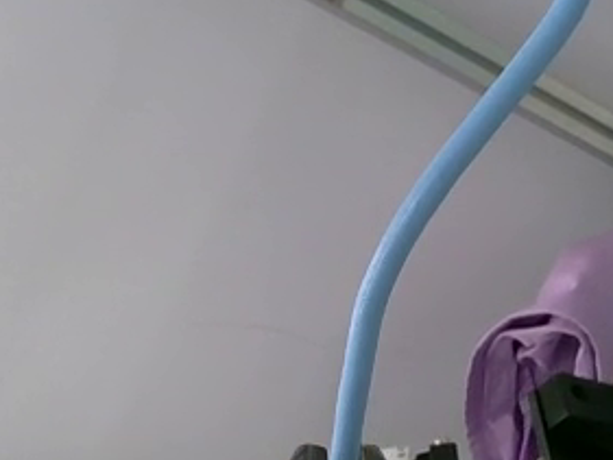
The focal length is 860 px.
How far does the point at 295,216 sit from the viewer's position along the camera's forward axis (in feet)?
2.584

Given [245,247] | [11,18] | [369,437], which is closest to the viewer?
[11,18]

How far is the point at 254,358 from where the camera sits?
0.806 m

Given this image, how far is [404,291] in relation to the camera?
814 mm

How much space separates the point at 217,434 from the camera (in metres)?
0.813

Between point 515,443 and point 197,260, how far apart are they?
0.344m

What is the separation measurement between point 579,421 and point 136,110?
54.1cm

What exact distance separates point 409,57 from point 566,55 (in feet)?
0.500

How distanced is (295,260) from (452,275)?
0.501ft

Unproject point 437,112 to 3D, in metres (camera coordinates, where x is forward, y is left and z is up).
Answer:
(0.785, -0.119, 0.105)

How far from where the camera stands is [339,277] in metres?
0.804

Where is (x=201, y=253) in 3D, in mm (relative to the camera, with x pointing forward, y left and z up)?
(783, 94, -23)

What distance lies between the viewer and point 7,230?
754mm

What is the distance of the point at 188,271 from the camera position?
78.4 centimetres

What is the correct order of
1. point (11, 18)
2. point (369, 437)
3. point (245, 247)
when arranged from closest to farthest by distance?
point (11, 18)
point (245, 247)
point (369, 437)

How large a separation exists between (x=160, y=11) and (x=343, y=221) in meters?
0.236

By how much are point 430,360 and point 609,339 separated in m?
0.349

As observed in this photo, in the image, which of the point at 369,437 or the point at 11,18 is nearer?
the point at 11,18

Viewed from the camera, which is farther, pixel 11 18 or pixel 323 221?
pixel 323 221

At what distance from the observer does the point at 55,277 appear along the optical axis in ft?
2.516

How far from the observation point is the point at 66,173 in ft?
2.474

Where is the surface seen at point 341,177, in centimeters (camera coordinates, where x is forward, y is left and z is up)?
(78.6, -3.2, 4.6)

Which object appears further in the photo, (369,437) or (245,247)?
(369,437)
